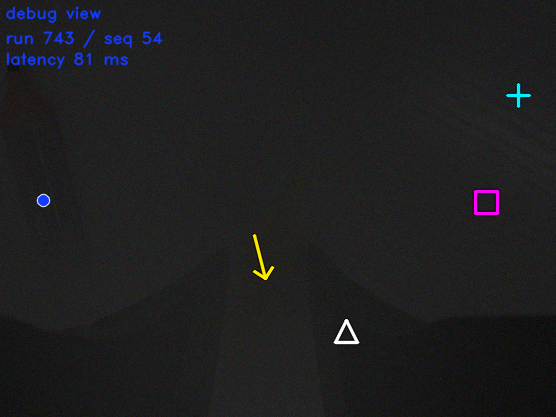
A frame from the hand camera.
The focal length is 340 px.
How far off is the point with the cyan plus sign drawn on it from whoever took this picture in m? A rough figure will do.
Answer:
0.13
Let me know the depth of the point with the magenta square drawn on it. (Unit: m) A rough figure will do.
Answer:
0.13
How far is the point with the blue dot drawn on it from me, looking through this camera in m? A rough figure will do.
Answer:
0.16
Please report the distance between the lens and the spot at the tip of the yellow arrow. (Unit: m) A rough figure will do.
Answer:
0.15
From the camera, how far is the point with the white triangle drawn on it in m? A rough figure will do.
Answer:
0.06
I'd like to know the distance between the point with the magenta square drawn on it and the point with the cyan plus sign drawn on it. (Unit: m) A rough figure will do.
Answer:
0.04
